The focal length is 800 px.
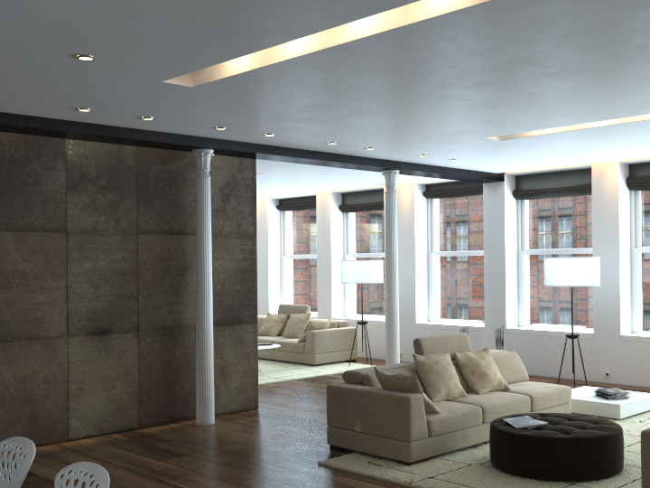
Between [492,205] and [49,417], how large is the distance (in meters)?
7.23

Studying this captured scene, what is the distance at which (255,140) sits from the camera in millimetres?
8593

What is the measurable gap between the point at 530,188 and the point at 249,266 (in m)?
4.95

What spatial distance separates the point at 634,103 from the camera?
6.67 m

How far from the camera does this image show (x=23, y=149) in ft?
24.6

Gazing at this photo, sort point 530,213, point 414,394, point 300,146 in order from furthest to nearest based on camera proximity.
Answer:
point 530,213, point 300,146, point 414,394

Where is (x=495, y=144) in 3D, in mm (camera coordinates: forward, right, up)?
(8941, 1911, 1119)

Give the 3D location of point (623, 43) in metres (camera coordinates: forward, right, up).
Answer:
(4.84, 1.82, 1.22)

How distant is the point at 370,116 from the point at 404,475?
3.13 meters

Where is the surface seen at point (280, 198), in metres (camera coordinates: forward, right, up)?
(16.11, -0.89, 0.91)

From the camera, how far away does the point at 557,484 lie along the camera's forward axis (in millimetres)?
5847

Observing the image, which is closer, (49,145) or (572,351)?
(49,145)

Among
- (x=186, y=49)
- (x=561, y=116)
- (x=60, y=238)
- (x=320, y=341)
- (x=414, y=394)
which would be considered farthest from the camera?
(x=320, y=341)

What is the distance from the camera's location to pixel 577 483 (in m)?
5.85

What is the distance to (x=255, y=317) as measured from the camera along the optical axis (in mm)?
9278

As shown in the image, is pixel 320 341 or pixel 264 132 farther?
pixel 320 341

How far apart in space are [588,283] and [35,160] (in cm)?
650

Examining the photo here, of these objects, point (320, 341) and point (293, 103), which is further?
point (320, 341)

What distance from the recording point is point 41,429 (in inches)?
297

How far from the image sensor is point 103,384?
798 cm

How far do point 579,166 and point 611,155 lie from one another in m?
1.13

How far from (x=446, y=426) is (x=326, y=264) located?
27.1 feet

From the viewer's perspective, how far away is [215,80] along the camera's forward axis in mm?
5811
